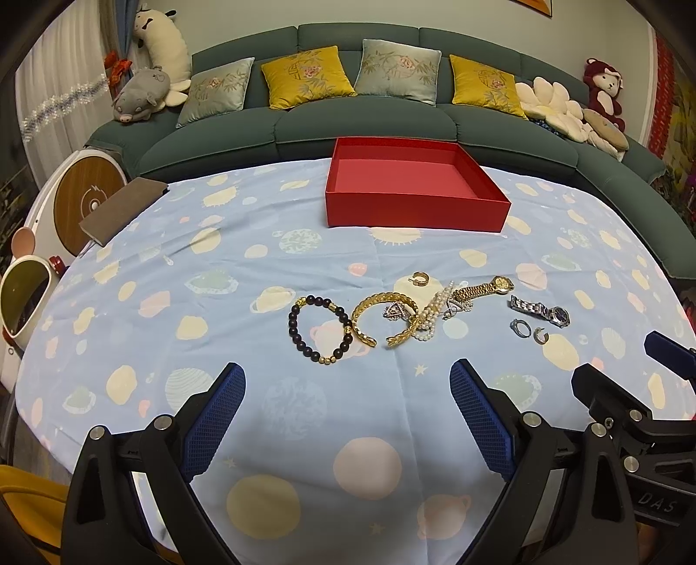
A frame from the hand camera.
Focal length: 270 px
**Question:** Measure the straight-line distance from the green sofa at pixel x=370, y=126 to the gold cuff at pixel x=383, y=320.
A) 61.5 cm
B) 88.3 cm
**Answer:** B)

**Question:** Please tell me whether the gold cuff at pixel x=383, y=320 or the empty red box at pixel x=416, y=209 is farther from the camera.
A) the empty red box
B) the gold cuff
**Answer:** A)

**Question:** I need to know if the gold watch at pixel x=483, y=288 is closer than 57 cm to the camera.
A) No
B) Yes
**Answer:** B)

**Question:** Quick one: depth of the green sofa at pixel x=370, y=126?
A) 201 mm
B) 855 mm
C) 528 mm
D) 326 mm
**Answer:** B)

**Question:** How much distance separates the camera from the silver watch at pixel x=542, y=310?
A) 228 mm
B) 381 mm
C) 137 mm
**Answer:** A)

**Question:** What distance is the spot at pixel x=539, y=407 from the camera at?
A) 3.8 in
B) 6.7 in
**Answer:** B)

